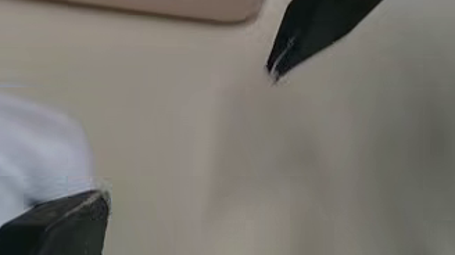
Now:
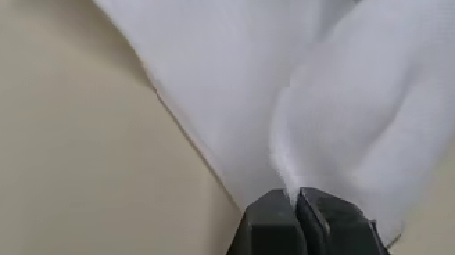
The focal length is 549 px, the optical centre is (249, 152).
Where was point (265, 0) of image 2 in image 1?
out of view
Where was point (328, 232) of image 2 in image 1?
on the gripper
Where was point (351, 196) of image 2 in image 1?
out of view
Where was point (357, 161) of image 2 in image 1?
out of view
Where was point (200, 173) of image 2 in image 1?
out of view
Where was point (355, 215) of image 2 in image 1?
on the gripper
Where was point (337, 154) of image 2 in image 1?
out of view
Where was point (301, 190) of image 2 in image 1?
out of view
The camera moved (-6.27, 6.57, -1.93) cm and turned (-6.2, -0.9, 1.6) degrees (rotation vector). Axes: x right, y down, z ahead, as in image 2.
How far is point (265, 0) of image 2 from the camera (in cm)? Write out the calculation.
Same point in image 1: out of view, so can't triangulate
Estimated depth ≈ 17.6 cm
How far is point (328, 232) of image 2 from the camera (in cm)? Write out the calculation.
Same point in image 1: it moves with the camera, so can't triangulate
Estimated depth ≈ 7.2 cm
